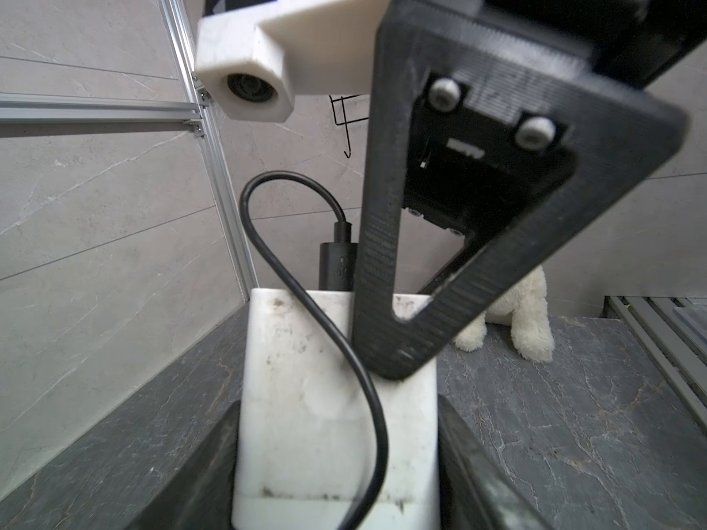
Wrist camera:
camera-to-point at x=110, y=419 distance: 432 mm
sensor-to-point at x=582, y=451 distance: 301 mm
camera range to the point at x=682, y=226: 448 mm
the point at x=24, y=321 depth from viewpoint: 379 mm
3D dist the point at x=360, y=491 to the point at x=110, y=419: 534 mm
